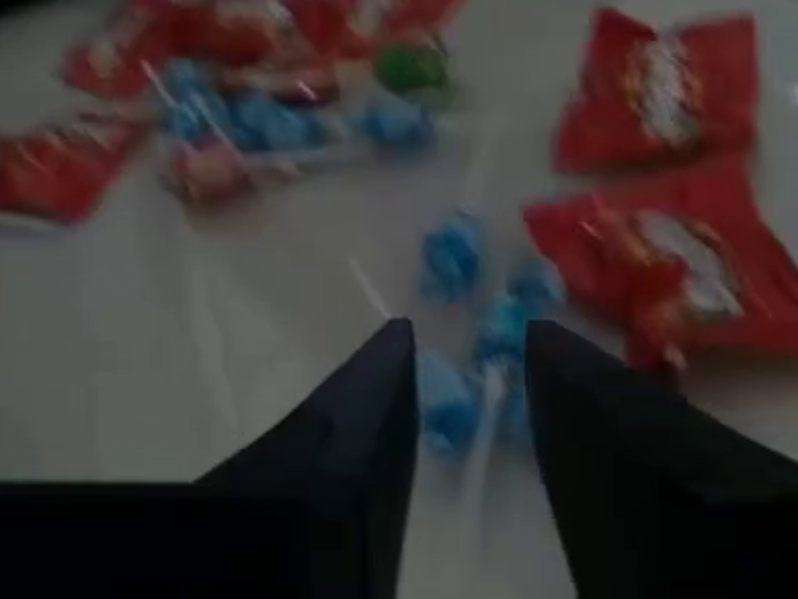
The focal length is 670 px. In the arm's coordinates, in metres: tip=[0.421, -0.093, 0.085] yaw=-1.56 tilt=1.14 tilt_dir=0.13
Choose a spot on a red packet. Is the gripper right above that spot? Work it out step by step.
Red packet: at (661, 107)
Where the gripper would land: (538, 537)
Error right in the picture ≈ 0.065 m
Error up in the picture ≈ 0.144 m
Picture right, in the arm's axes = (cos(yaw), sin(yaw)) = (cos(-1.56), sin(-1.56)) = (0.011, -1.000)
Picture up, in the arm's axes = (-sin(yaw), cos(yaw)) = (1.000, 0.011)
Move = error right · picture right + error up · picture up = 0.065 · (0.011, -1.000) + 0.144 · (1.000, 0.011) = (0.145, -0.063) m
Target = tip + move = (0.421, -0.093) + (0.145, -0.063) = (0.566, -0.156) m
Distance to move = √(0.145² + (-0.063)²) = 0.158 m
Lined up (within 0.02 m)? 0.158 ≥ 0.02, so no
